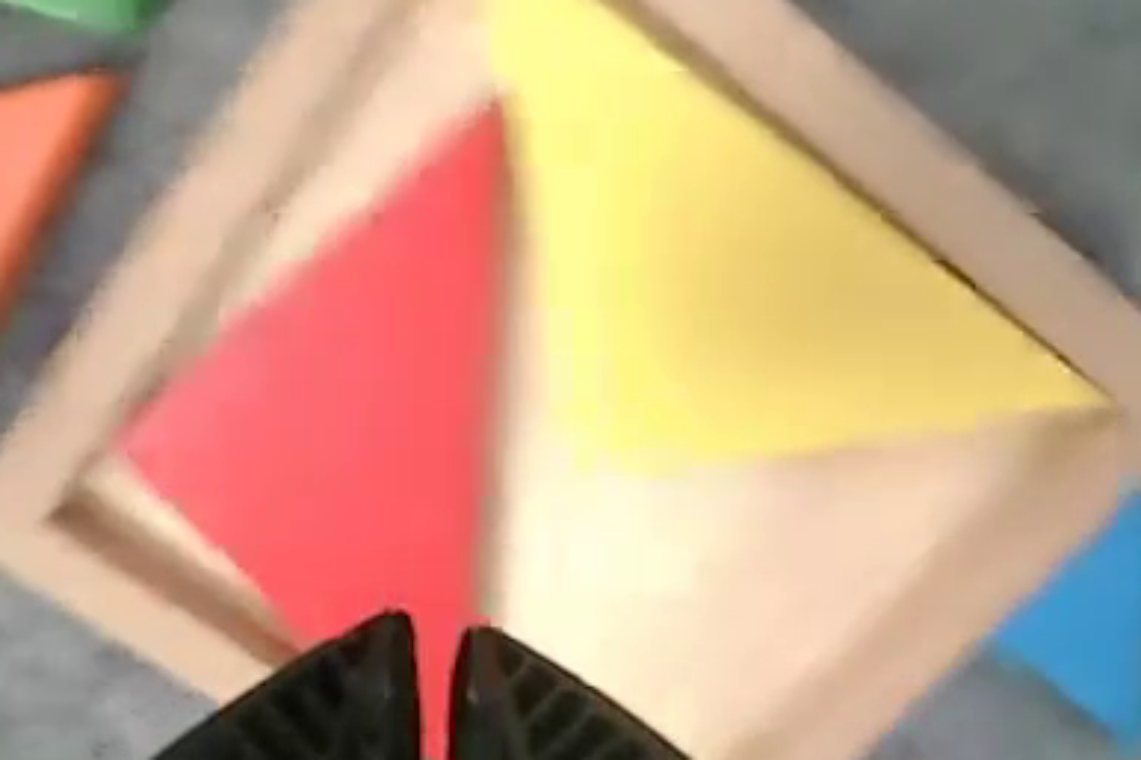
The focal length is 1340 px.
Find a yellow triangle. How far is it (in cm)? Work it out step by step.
Pixel: (707, 258)
Edge pixels: (575, 432), (802, 152)
Span in pixels = √((802 − 575)² + (432 − 152)²) = 360 px
Real span ≈ 4.7 cm
Depth = focal length × real span / span in pixels = 1340 × 4.7 / 360 = 17.5 cm
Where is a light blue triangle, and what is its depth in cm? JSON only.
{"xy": [1107, 598], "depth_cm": 18.9}
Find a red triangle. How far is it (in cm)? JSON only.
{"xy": [335, 412], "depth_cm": 18.2}
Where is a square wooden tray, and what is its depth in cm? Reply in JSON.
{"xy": [234, 246], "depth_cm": 17.1}
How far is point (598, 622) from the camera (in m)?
0.199
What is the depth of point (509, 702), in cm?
11.4
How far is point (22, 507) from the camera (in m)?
0.185
